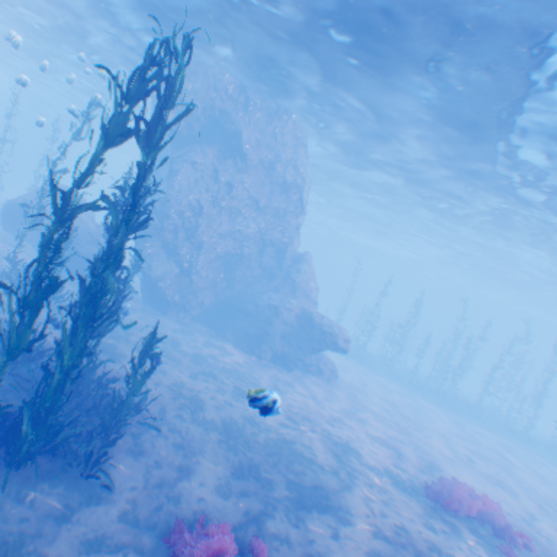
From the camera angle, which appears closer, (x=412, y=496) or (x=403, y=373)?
(x=412, y=496)

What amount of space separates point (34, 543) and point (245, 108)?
22.3m

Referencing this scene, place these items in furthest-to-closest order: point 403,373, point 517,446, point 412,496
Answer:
1. point 403,373
2. point 517,446
3. point 412,496

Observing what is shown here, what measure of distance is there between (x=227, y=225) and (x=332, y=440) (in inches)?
488

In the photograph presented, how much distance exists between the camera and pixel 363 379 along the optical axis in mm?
31287

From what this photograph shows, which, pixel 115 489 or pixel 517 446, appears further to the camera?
pixel 517 446

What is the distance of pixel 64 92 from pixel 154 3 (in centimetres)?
3266

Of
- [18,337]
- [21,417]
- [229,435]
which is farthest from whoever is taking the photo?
[229,435]

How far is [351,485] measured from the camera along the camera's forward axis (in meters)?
12.7

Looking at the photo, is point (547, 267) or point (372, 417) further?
point (547, 267)

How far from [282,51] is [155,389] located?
14335mm

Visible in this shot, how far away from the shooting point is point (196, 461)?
1101cm

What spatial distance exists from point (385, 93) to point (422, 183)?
11540 millimetres

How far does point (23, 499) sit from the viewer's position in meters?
8.19

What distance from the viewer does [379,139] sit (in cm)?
2513

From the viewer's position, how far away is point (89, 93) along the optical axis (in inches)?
1613

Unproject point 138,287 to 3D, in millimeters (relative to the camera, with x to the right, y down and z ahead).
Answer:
(-8413, 485, 26769)

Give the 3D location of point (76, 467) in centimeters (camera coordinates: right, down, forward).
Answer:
(-418, 383, 937)

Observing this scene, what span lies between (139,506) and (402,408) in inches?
804

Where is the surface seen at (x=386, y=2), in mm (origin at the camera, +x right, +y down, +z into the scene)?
(3101, -8166, 13515)

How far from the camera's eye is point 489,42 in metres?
13.9

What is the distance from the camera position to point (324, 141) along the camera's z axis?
1137 inches

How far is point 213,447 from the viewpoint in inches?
466
